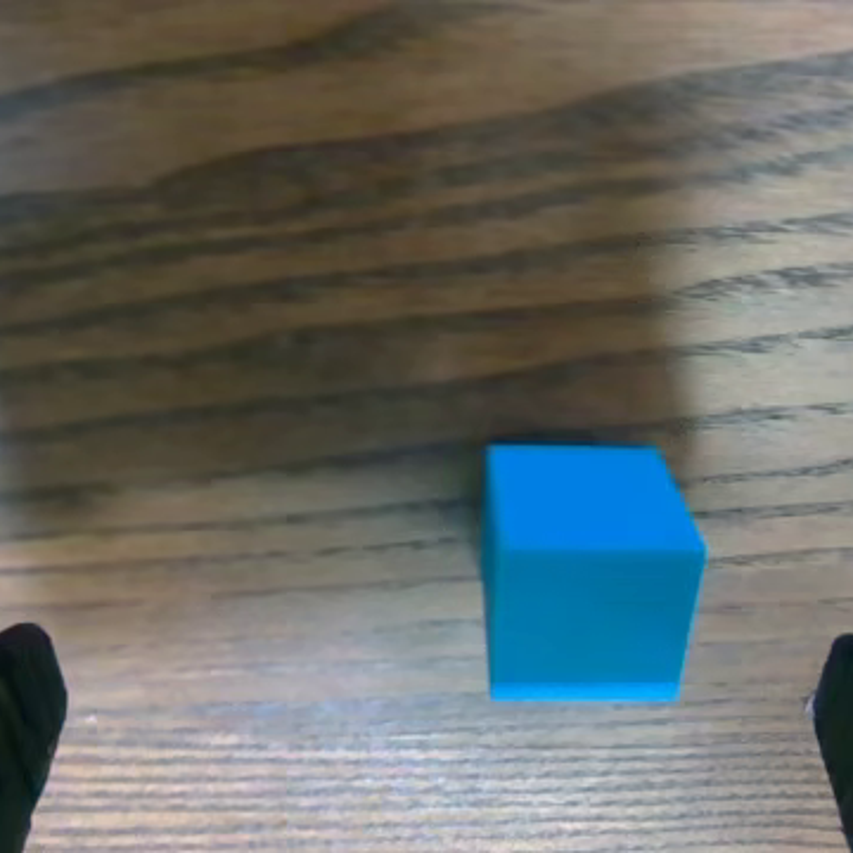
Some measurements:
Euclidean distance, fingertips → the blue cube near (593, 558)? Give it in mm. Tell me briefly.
It's 24 millimetres.
